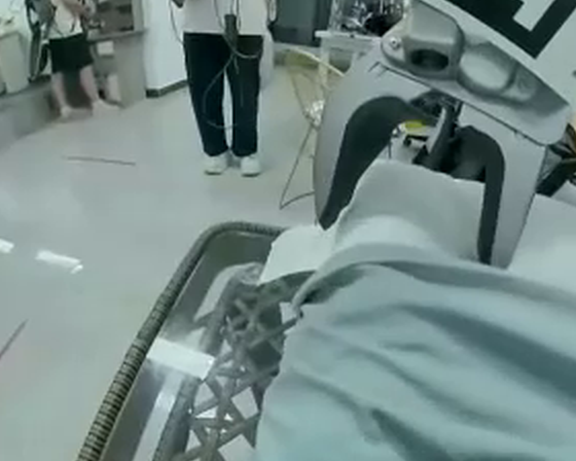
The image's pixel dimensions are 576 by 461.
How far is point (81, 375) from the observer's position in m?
0.879

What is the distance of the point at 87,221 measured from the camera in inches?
60.70

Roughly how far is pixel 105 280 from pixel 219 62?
1170mm

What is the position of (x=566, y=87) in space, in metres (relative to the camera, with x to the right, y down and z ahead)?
(0.113, -0.070, 0.103)

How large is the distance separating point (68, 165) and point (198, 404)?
2.432m

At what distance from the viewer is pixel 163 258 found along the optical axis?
4.333 ft

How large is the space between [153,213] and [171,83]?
7.882 ft

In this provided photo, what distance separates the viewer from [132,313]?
42.73 inches

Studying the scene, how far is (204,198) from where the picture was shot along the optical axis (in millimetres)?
1693

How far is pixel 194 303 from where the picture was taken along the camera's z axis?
28.9cm

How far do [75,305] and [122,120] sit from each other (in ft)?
6.939

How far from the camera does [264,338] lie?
10.30 inches

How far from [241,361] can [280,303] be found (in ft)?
0.231

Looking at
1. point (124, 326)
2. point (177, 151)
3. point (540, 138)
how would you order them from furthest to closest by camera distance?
1. point (177, 151)
2. point (124, 326)
3. point (540, 138)

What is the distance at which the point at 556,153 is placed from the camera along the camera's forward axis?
71.3 centimetres

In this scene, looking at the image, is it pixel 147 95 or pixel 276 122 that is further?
pixel 147 95

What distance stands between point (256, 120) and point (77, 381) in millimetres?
1533

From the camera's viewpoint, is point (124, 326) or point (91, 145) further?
point (91, 145)

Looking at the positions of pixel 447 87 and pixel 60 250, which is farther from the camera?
pixel 60 250

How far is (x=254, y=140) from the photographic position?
6.152ft

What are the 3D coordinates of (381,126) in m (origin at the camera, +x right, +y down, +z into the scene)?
(0.056, -0.066, 0.191)

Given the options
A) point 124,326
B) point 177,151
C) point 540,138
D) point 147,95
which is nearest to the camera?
point 540,138

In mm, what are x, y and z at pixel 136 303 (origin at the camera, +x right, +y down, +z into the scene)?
(-579, 251, 1125)
